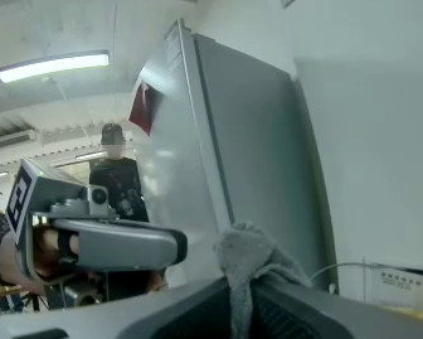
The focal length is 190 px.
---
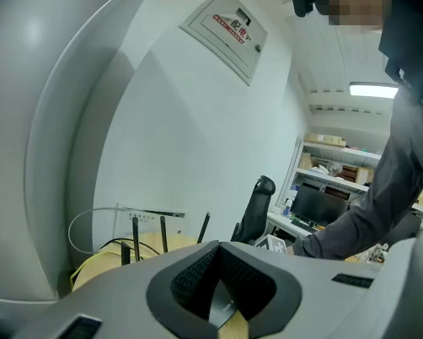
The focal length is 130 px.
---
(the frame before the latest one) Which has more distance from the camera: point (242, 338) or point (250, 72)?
point (250, 72)
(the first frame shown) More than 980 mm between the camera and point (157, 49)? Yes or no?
no
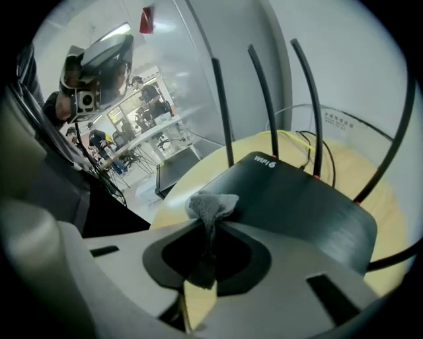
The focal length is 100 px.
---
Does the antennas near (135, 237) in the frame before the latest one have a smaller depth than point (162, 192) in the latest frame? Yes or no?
yes
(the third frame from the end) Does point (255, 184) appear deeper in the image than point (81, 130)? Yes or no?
no
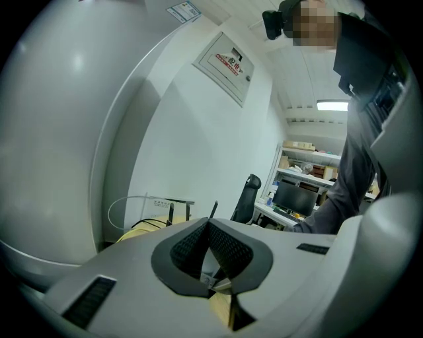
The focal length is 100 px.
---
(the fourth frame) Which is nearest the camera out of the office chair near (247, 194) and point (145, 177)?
point (145, 177)
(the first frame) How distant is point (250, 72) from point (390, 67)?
roughly 403 mm
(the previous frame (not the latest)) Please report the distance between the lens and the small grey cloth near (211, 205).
roughly 104 mm
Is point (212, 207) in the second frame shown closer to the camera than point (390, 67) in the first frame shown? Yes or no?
no
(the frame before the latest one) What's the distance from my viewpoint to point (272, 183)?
roughly 131 mm
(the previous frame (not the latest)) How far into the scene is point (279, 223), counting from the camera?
roughly 92 mm
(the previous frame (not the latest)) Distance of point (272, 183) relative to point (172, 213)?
roughly 203 mm
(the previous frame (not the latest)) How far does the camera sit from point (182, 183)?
roughly 261 mm
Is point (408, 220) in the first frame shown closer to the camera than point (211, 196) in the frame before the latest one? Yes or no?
no
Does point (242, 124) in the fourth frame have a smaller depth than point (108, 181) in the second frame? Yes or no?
no
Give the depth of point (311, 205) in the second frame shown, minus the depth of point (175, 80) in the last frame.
824 mm
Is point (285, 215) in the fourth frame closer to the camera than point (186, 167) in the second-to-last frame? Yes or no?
no
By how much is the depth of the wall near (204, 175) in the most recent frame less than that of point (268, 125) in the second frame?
187 mm
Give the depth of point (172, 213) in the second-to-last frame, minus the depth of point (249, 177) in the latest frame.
-953 mm
